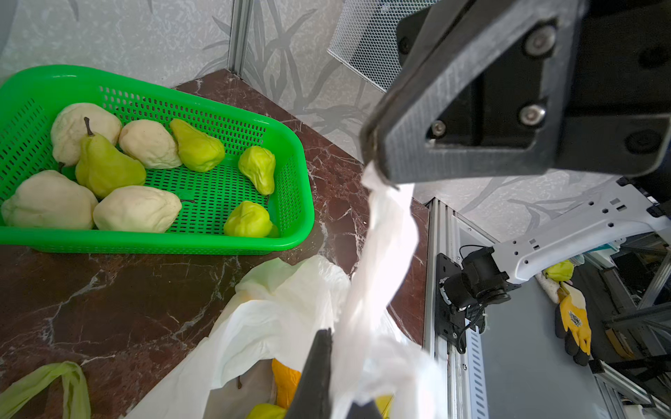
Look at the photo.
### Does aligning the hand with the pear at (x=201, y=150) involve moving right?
no

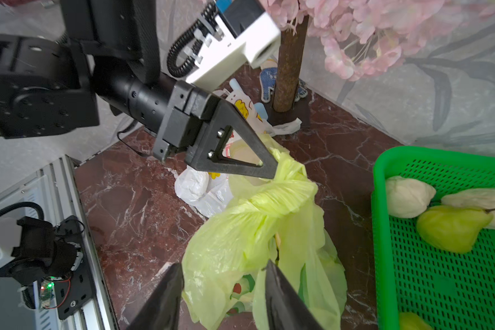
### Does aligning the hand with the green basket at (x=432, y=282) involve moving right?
yes

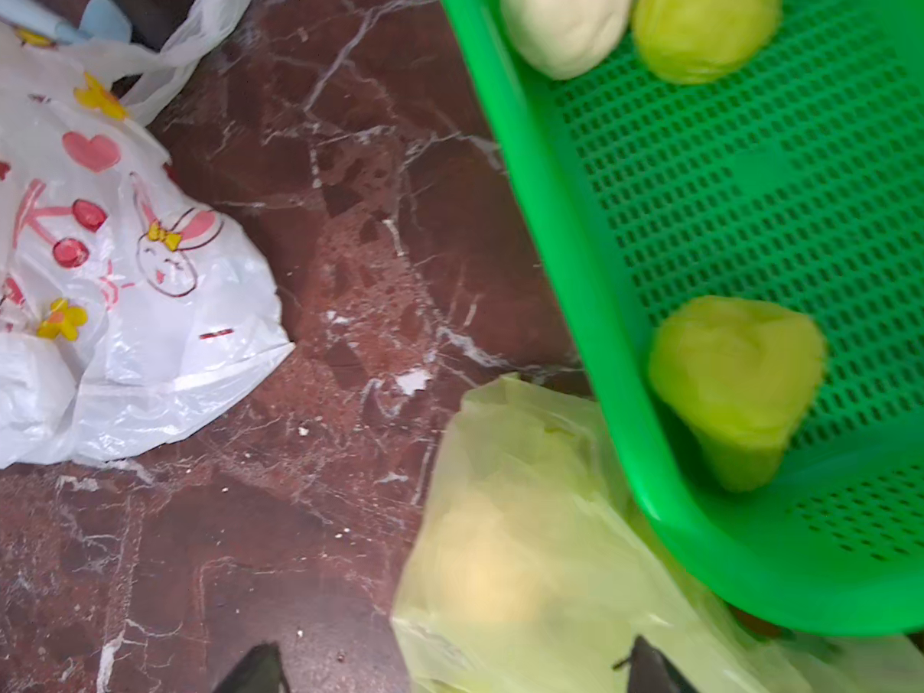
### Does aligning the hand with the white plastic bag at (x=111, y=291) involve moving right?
no

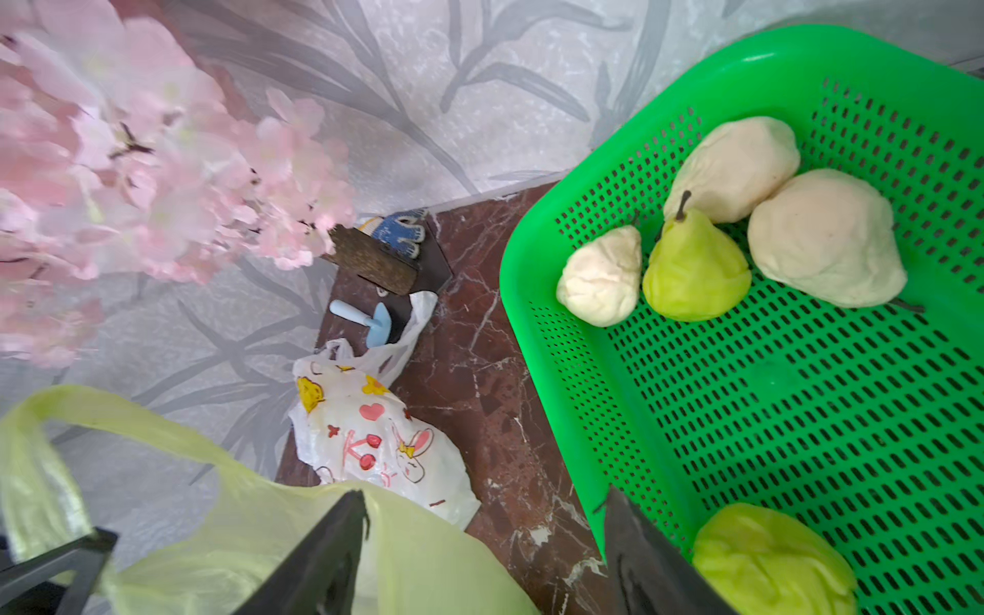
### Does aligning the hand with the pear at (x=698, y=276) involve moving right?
yes

